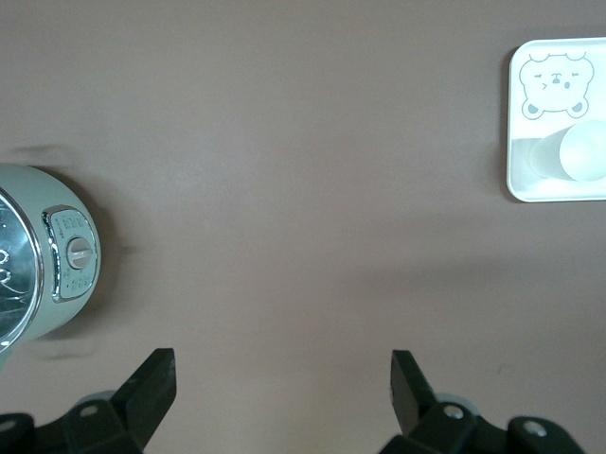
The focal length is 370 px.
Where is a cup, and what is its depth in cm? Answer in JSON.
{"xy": [571, 153], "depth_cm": 44.2}
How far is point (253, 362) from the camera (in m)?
0.565
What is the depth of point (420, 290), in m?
0.548
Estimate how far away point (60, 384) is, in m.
0.573
